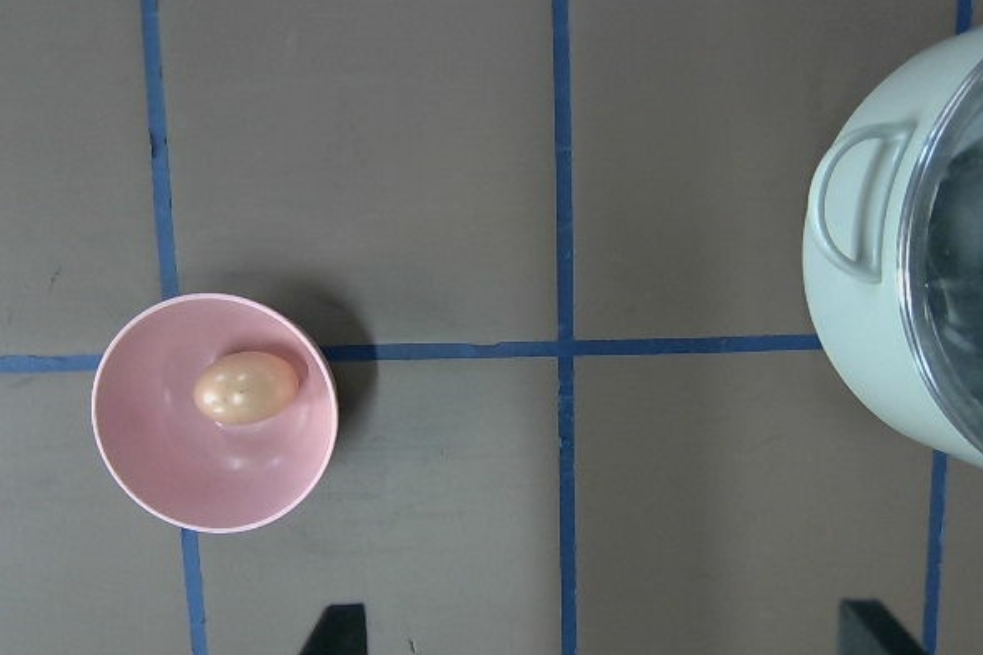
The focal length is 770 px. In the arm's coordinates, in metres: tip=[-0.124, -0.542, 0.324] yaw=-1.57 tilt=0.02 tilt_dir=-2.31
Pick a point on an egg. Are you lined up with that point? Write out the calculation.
Egg: pixel (245, 387)
Where the gripper would land: (550, 374)
Gap right in the image ≈ -0.174 m
Gap up in the image ≈ 0.002 m
Image right, in the arm's axes = (cos(yaw), sin(yaw)) = (cos(-1.57), sin(-1.57)) = (0.001, -1.000)
Image up, in the arm's axes = (-sin(yaw), cos(yaw)) = (1.000, 0.001)
Move = gap right · image right + gap up · image up = -0.174 · (0.001, -1.000) + 0.002 · (1.000, 0.001) = (0.002, 0.174) m
New position = tip + move = (-0.124, -0.542) + (0.002, 0.174) = (-0.122, -0.368) m
Length of the move = √(0.002² + 0.174²) = 0.174 m
Lined up (within 0.02 m)? 0.174 ≥ 0.02, so no
